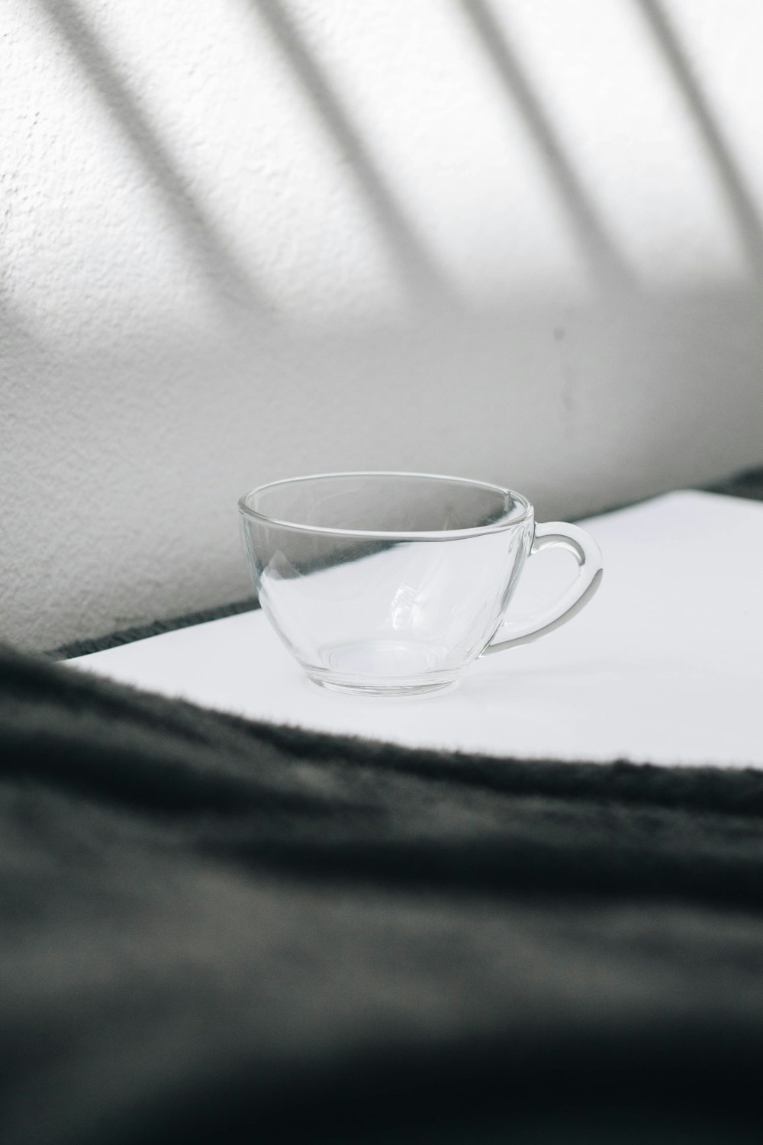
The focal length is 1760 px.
What is the direct line distance between pixel (697, 733) and the mug base near (383, 668)?
(A) 206 millimetres (B) 101 millimetres (C) 50 millimetres (D) 420 millimetres
-> B
How far is the clear glass mug from me, looking through this camera?
(A) 147 millimetres (B) 1099 millimetres (C) 563 millimetres (D) 288 millimetres
-> C
quick q: the mug rim under 1000 millimetres from the cam?
(A) No (B) Yes
-> B
How far away from the viewer does the mug handle sit?
(A) 278 millimetres (B) 592 millimetres
-> B
what is distance of the mug base near (383, 668) to the camera
(A) 1134 millimetres (B) 568 millimetres (C) 285 millimetres (D) 2262 millimetres
-> B
